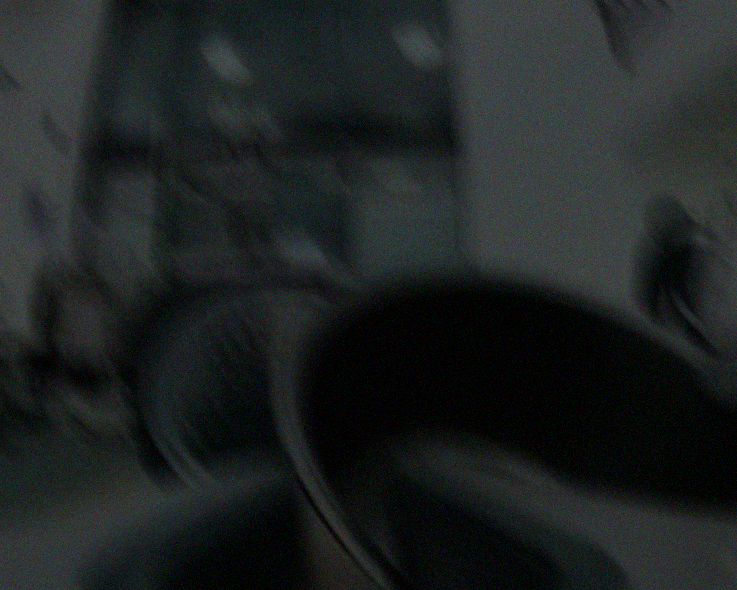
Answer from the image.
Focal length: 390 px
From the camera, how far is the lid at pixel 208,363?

34 cm

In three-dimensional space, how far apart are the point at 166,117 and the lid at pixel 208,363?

365 cm

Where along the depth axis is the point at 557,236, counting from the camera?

266 cm

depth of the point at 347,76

307 cm

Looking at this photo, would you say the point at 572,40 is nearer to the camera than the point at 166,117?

yes

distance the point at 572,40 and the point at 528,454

360 cm

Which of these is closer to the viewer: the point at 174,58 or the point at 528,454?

the point at 528,454

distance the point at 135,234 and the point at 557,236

349 cm

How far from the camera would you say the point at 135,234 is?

314 cm

